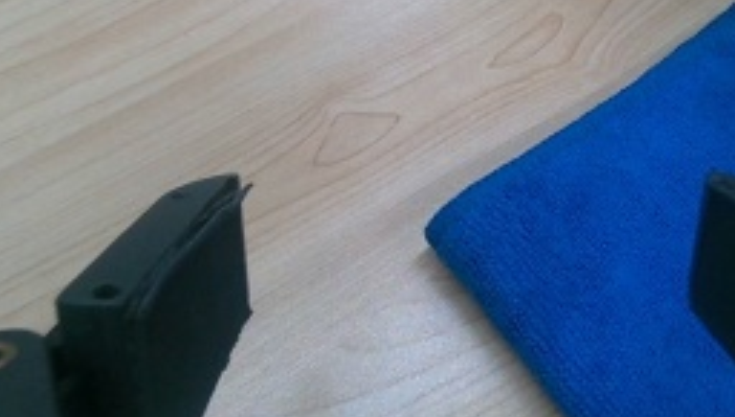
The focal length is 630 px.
depth of the spot at pixel 713,257
Give it in cm. Round it. -> 9cm
Camera distance of the cloth @ 658,159? Give it in cm. Round it. Don't guess: give 'missing' if it isn't shown. -> 19cm
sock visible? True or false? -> False
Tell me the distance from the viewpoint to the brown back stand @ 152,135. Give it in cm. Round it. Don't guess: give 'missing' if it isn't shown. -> missing
